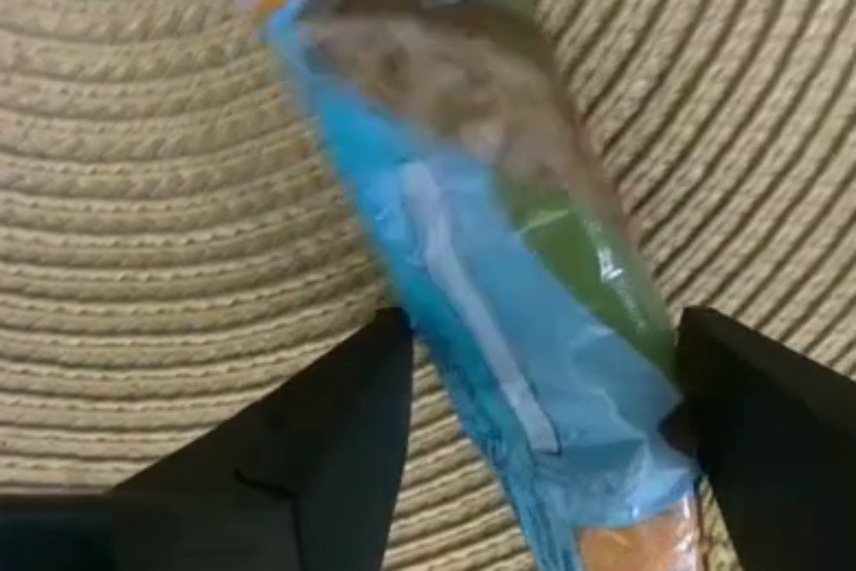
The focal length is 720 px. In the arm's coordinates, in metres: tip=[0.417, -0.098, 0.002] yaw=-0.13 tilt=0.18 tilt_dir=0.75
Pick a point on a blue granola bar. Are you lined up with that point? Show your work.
Blue granola bar: pixel (488, 251)
Going straight down, the gripper lands at: (562, 343)
Gap right in the image ≈ -0.014 m
Gap up in the image ≈ 0.019 m
Image right, in the arm's axes = (cos(yaw), sin(yaw)) = (cos(-0.13), sin(-0.13)) = (0.992, -0.130)
Image up, in the arm's axes = (-sin(yaw), cos(yaw)) = (0.130, 0.992)
Move = gap right × image right + gap up × image up = -0.014 × (0.992, -0.130) + 0.019 × (0.130, 0.992) = (-0.011, 0.021) m
Target = tip + move = (0.417, -0.098) + (-0.011, 0.021) = (0.406, -0.077) m
Distance to move = √((-0.011)² + 0.021²) = 0.024 m
Lined up (within 0.02 m)? 0.024 ≥ 0.02, so no
